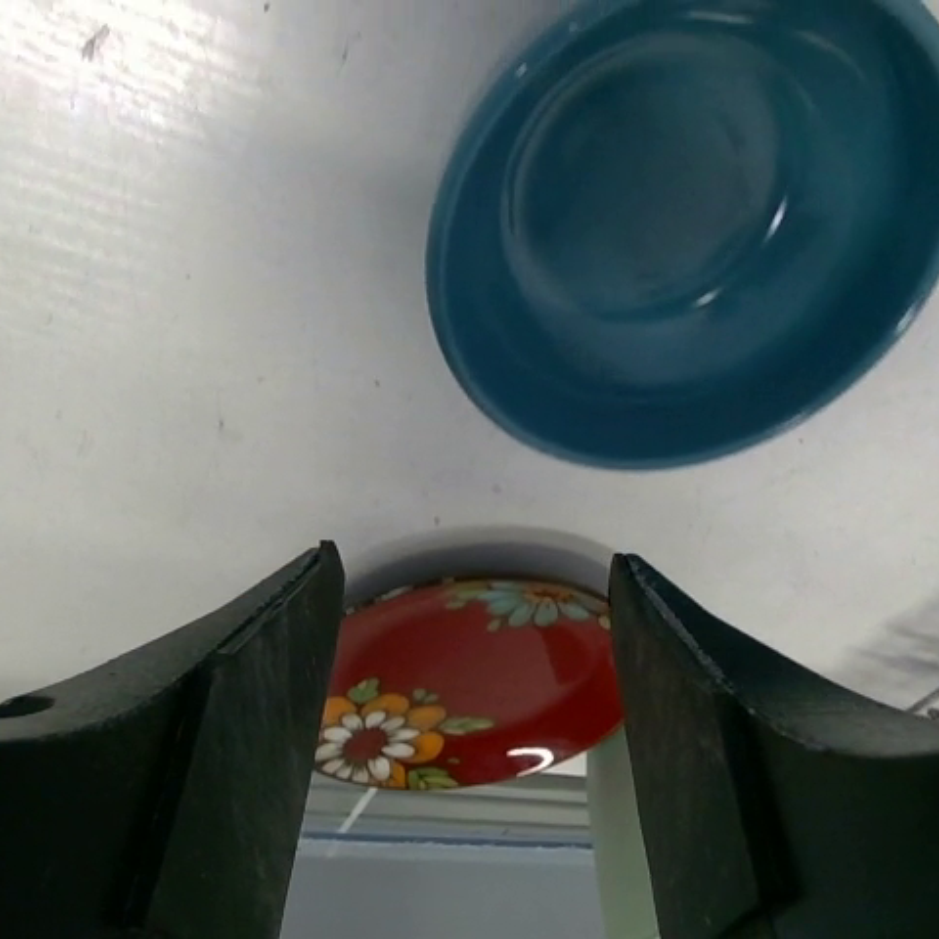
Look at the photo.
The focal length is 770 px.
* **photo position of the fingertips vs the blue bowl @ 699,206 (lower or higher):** lower
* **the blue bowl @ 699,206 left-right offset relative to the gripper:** 5 centimeters right
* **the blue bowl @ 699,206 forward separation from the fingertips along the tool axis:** 9 centimeters
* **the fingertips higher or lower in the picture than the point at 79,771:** higher
